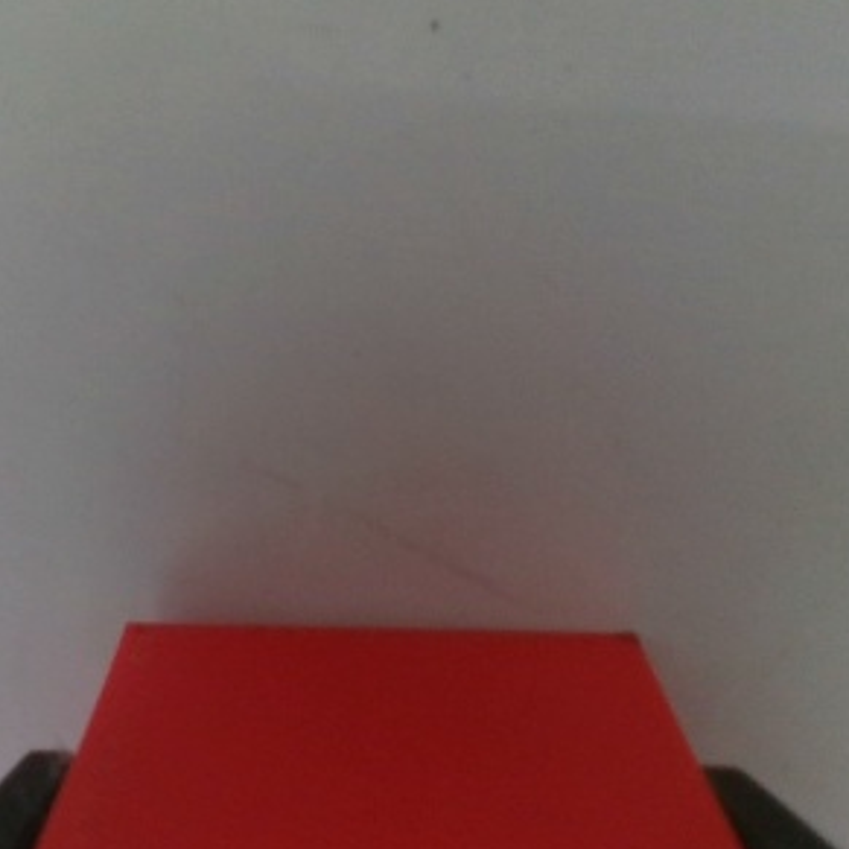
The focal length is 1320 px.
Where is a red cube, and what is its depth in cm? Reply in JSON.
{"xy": [392, 835], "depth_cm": 9.6}
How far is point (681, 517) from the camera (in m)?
0.13
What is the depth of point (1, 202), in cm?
12.4
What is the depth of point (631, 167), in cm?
11.6
